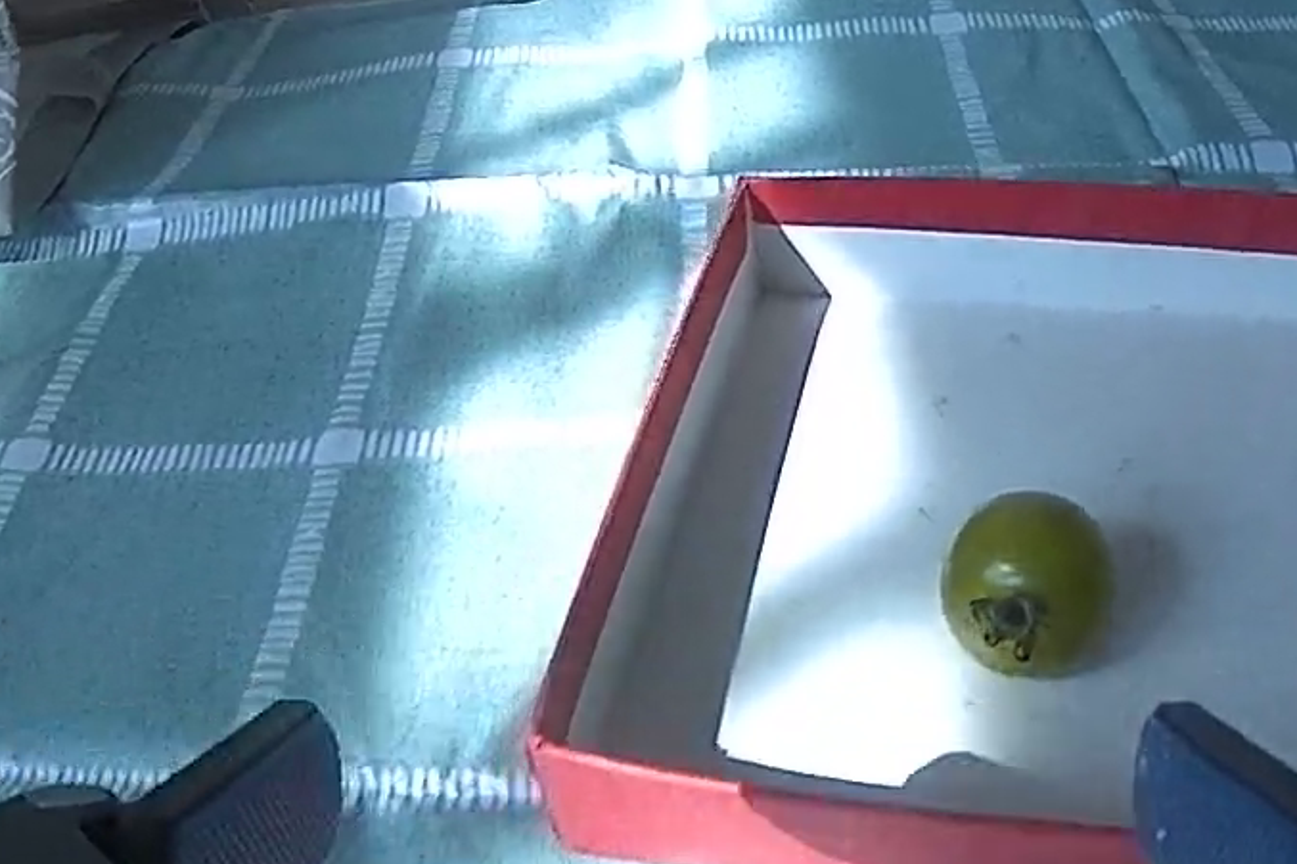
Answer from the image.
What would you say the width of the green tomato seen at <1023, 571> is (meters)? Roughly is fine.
0.03 meters
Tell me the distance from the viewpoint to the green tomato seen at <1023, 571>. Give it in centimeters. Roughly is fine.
26 centimeters
